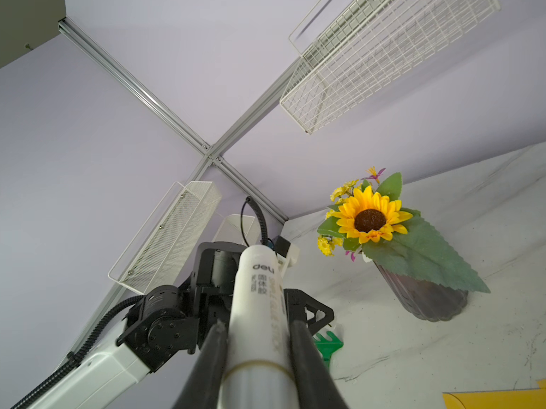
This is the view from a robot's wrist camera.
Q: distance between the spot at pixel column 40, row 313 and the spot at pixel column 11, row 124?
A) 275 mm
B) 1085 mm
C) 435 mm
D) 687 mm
C
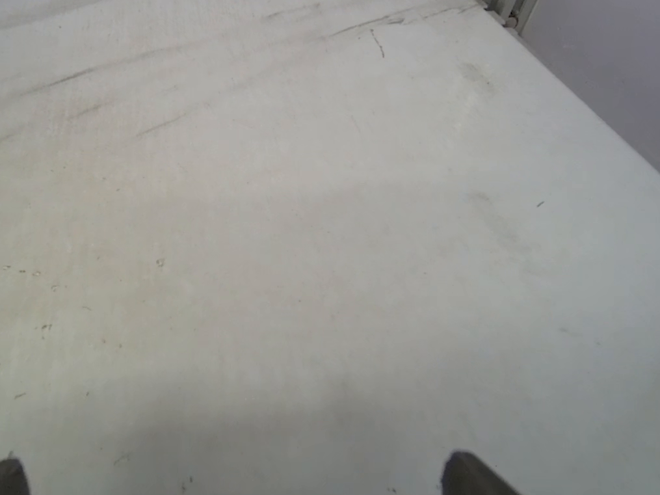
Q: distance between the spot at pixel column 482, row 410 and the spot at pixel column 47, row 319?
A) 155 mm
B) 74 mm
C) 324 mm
A
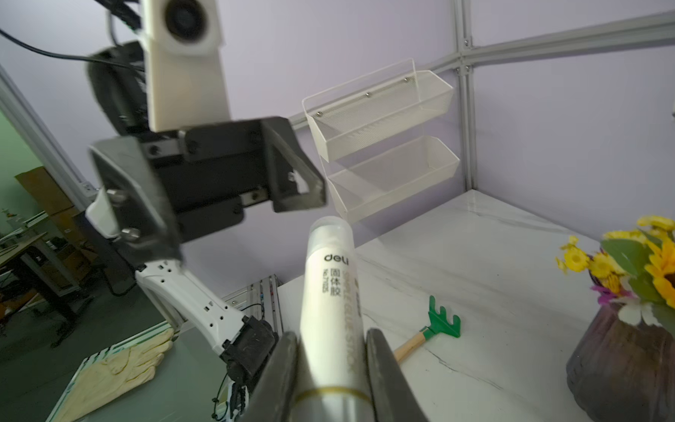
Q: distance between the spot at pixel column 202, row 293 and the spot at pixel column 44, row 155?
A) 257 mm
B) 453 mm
B
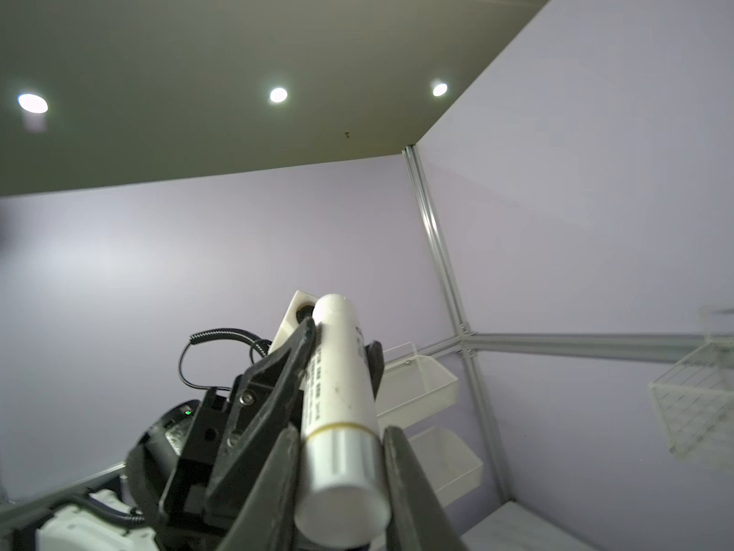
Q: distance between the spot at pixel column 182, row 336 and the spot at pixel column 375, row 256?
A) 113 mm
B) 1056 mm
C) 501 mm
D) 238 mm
C
